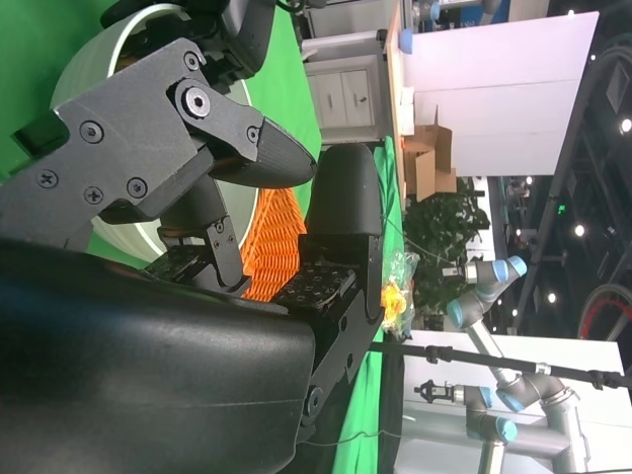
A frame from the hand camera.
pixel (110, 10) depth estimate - 29cm
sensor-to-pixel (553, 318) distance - 541cm
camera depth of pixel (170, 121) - 9cm
